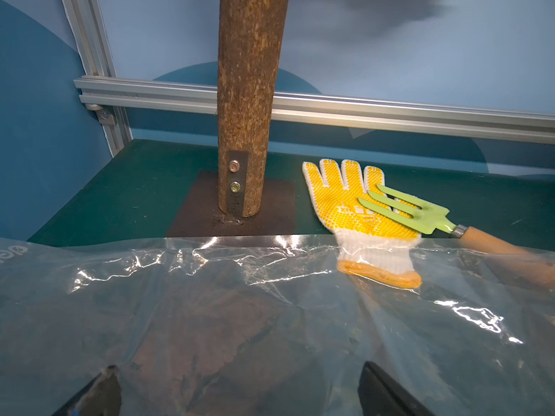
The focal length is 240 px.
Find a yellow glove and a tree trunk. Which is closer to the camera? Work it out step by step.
Yellow glove: pixel (358, 206), depth ≈ 28.5 cm
Tree trunk: pixel (247, 110), depth ≈ 20.6 cm
Depths: 20.6 < 28.5
Closer: tree trunk
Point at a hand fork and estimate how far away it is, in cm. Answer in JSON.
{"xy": [420, 215], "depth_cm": 27.5}
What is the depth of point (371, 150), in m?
0.40
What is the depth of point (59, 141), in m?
0.36
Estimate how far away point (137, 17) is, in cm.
34.7
